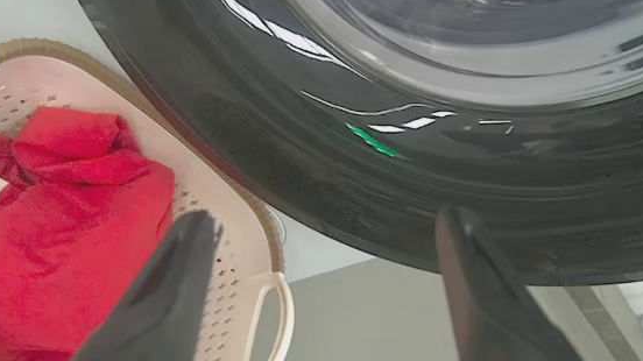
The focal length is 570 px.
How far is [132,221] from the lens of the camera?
434 millimetres

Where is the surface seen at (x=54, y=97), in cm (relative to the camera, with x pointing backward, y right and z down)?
(-42.9, -20.4, -6.3)

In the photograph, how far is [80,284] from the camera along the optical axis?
1.252ft

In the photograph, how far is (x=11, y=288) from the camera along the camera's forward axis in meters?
0.363

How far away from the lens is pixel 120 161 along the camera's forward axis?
457 mm

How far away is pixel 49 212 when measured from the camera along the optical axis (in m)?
0.405

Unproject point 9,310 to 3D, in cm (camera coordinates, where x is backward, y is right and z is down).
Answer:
(-35.9, -19.9, 8.3)

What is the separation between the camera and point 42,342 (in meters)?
0.362

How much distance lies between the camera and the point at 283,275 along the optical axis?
21.95 inches

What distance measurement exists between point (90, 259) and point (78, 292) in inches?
0.98

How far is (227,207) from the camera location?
52.3cm

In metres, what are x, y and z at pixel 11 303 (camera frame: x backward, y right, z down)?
(-0.360, -0.198, 0.079)

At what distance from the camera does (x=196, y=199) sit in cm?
51.1
